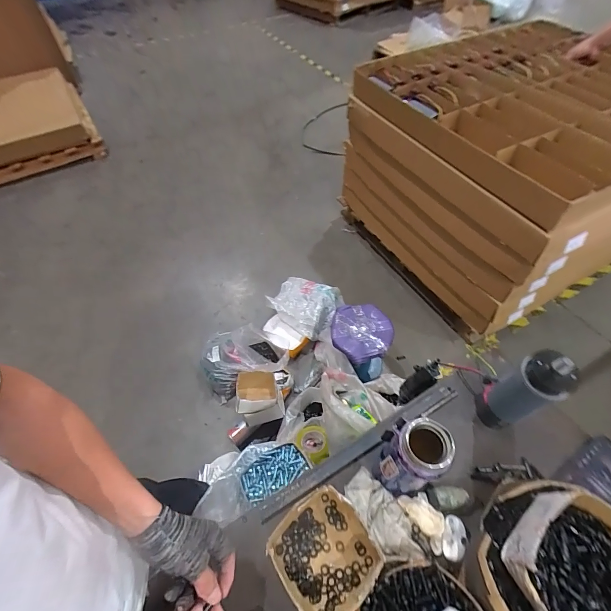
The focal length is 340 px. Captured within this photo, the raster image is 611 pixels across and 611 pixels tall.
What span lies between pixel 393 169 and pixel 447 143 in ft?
1.046

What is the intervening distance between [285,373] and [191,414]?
40.0 centimetres

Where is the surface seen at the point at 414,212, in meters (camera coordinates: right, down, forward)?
(0.493, -0.420, 1.527)

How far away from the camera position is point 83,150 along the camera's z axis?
6.699ft

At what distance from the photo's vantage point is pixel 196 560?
0.411 m

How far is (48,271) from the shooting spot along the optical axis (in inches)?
68.69

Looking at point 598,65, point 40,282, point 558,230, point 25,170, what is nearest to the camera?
point 558,230

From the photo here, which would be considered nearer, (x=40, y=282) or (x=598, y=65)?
(x=598, y=65)

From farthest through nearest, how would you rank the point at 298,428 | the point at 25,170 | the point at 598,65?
the point at 25,170 → the point at 598,65 → the point at 298,428

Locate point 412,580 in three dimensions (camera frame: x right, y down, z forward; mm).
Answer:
(150, 386, 473)

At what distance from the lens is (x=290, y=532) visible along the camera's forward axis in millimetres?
565

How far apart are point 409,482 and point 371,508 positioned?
8.8 centimetres

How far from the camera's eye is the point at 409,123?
1.332 m

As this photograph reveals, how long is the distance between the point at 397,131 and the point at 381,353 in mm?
890

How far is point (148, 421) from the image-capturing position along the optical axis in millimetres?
1355

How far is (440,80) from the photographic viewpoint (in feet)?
4.316

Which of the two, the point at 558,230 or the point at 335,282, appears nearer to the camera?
the point at 558,230

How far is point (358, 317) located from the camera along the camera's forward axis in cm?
124.8

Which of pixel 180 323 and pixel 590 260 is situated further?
pixel 180 323

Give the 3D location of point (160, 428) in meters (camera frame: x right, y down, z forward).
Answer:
(-0.566, 0.479, 1.318)

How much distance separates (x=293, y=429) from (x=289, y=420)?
0.109ft

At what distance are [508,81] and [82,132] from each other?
2.218 m

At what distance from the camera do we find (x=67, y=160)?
2059mm
